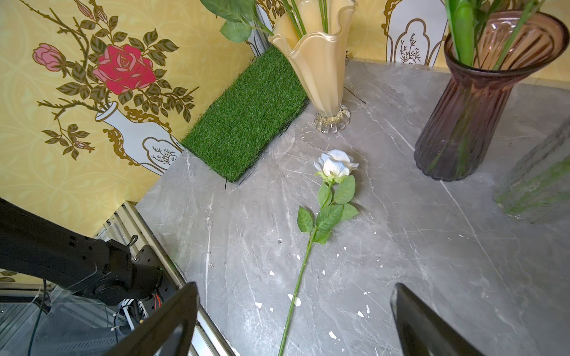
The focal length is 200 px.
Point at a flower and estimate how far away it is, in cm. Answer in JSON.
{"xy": [125, 72], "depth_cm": 51.9}
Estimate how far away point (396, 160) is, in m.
0.415
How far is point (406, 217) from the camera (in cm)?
35.8
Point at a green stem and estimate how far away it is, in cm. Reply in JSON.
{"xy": [283, 339], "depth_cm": 32.6}
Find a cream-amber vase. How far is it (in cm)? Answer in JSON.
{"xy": [313, 53], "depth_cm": 31.8}
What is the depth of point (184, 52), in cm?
61.0
